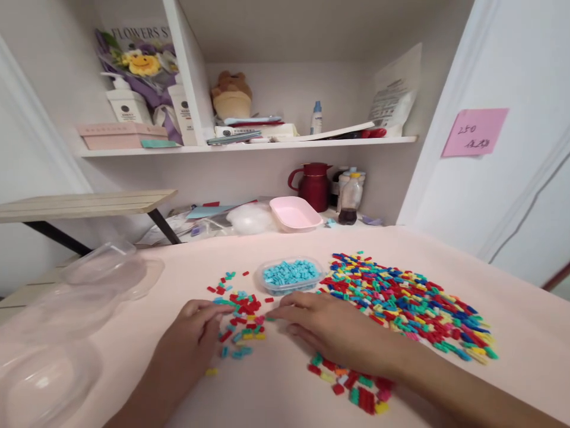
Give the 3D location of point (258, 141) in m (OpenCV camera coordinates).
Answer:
(-0.068, -0.247, 0.470)

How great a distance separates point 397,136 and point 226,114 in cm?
51.1

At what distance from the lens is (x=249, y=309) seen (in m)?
0.32

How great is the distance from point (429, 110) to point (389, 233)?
1.399ft

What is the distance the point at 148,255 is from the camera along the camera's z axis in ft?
1.49

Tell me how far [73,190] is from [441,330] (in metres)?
0.80

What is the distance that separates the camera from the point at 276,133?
0.61 meters

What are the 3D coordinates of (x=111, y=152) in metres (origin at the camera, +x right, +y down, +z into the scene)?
(-0.420, -0.198, 0.412)

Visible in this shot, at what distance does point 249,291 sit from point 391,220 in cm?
54.3

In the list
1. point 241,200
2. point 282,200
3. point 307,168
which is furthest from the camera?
point 241,200

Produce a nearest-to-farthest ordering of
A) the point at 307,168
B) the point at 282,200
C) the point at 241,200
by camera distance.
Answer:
the point at 282,200 → the point at 307,168 → the point at 241,200

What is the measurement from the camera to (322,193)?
2.683 ft

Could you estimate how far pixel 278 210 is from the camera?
2.094 ft

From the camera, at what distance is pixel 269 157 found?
88.4cm

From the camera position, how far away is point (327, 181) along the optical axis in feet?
2.62

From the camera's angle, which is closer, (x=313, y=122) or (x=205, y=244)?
(x=205, y=244)

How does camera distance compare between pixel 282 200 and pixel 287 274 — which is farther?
pixel 282 200

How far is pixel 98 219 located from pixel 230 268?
418 mm

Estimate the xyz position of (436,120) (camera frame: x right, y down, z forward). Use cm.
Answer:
(36.1, -29.6, 48.0)

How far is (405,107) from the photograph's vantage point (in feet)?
1.62

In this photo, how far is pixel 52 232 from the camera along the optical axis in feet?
1.37

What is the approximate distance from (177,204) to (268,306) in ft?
2.44

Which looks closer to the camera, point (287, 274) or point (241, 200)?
point (287, 274)
